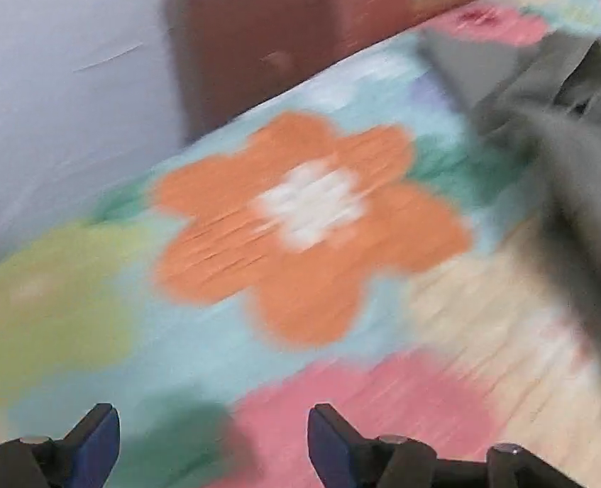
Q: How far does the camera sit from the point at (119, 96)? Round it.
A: Roughly 28 in.
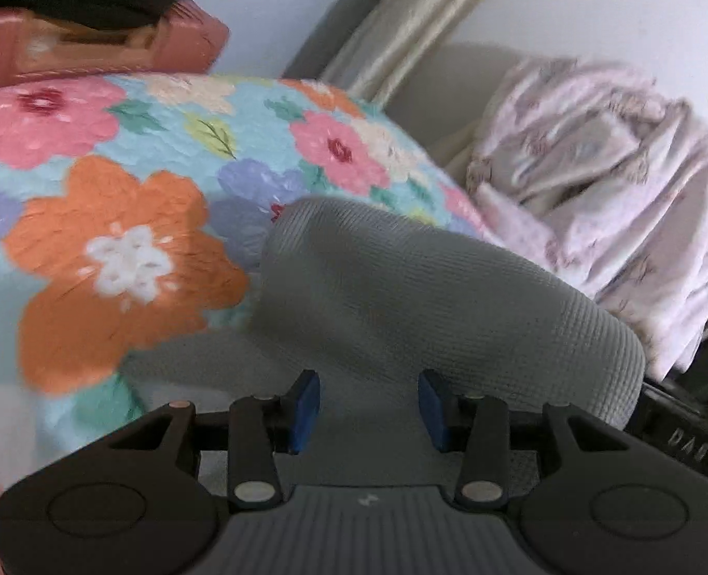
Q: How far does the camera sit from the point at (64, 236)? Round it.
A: Roughly 7 in.
